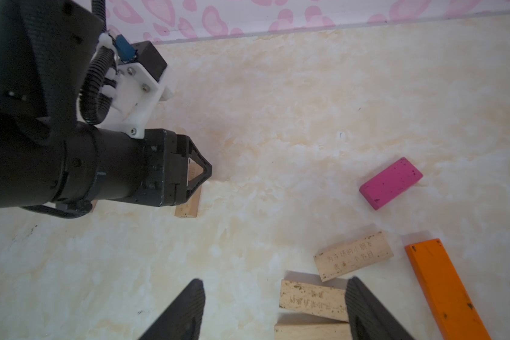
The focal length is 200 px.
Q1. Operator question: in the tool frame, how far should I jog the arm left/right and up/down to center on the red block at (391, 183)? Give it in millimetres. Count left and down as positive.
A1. [-133, 22]

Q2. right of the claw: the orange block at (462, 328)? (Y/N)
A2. Y

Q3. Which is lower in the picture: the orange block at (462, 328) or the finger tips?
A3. the orange block at (462, 328)

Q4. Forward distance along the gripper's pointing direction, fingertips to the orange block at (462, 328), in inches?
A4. 1.4

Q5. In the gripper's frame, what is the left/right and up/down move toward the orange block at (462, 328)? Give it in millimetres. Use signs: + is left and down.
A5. [-157, 94]

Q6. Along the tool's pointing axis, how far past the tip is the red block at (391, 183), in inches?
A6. 5.4

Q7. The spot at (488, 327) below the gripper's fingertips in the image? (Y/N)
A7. Y

